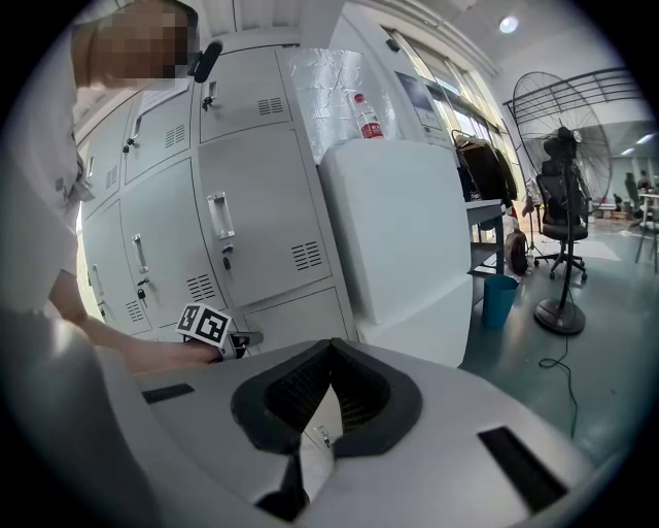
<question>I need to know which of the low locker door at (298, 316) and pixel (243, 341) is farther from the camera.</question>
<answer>low locker door at (298, 316)</answer>
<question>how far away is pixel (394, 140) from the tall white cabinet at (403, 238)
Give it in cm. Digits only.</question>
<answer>28.4</answer>
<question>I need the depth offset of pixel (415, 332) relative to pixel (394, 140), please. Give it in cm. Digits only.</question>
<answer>7.9</answer>
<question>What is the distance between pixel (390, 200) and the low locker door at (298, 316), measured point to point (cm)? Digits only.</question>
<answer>39.4</answer>
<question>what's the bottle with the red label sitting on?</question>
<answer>the big white box-shaped object</answer>
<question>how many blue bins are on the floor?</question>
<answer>There's one blue bin.</answer>
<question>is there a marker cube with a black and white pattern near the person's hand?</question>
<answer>yes, there is</answer>
